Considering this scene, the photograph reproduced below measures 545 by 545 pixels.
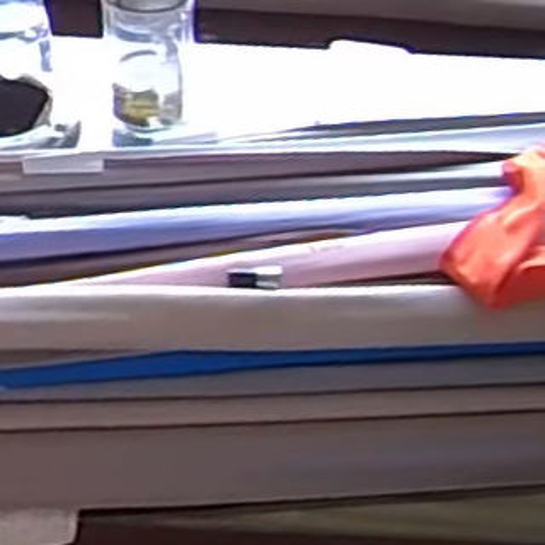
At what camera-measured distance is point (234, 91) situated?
1.731 meters

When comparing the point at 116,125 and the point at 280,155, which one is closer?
the point at 280,155

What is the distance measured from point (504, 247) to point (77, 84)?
1.427 ft

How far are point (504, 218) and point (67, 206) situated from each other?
311mm

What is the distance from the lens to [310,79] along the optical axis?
161.9 centimetres

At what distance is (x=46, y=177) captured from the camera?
2.498 feet

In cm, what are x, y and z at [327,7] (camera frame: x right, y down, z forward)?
(7.1, -34.2, 137.6)

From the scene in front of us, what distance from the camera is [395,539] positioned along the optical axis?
71.1cm

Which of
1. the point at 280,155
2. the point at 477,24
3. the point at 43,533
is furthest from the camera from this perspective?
the point at 477,24

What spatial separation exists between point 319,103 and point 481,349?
98.3cm

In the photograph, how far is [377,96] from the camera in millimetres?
1560

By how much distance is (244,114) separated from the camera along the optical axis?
175.8 centimetres

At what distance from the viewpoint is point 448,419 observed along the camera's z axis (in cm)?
72.5

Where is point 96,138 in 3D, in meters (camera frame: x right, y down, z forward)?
(-0.160, -0.122, 0.969)

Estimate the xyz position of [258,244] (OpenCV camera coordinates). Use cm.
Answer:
(-1.0, -2.0, 75.4)

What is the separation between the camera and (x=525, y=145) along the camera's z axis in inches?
33.64

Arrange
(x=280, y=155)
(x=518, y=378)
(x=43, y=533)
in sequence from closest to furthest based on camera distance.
(x=43, y=533) → (x=518, y=378) → (x=280, y=155)

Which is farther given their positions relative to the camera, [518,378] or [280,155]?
[280,155]

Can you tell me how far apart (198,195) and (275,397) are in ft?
0.571

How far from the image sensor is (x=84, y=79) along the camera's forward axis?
0.956 m

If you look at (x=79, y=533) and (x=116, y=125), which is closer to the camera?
(x=79, y=533)

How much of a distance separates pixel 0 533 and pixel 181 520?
0.376ft

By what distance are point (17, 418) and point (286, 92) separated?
1.061 metres
